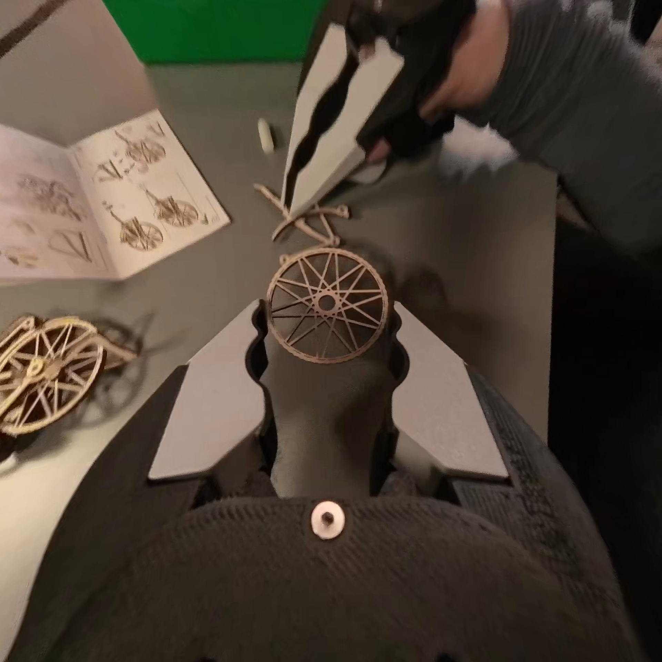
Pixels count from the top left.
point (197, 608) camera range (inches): 1.6
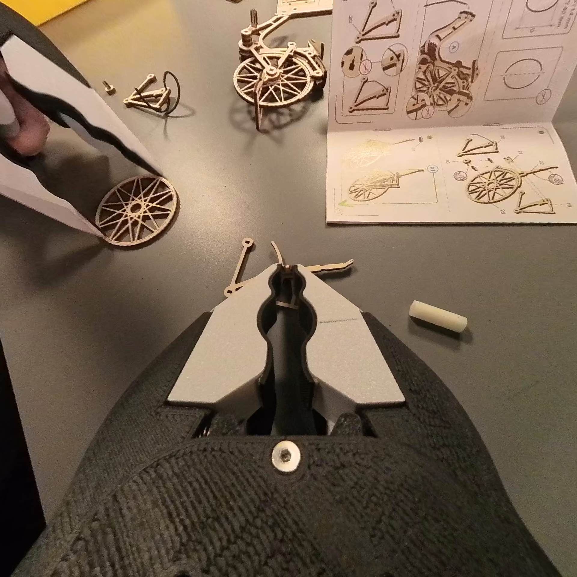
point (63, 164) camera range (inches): 8.7
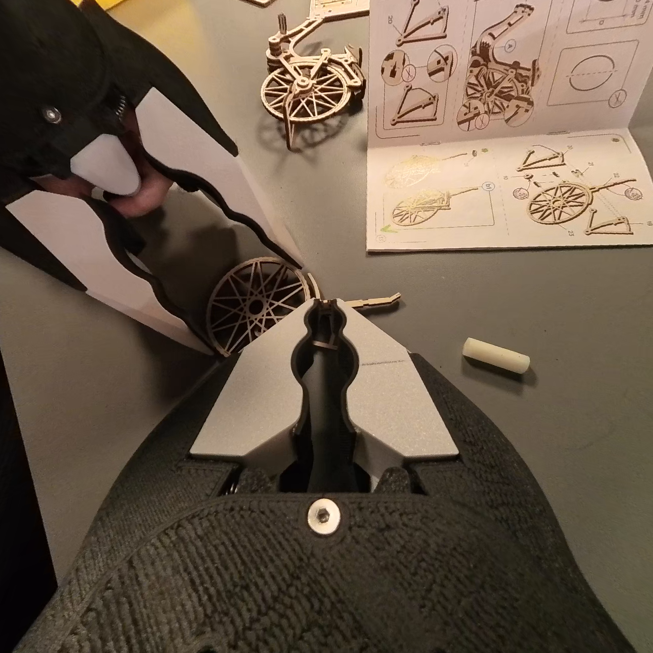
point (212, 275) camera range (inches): 7.1
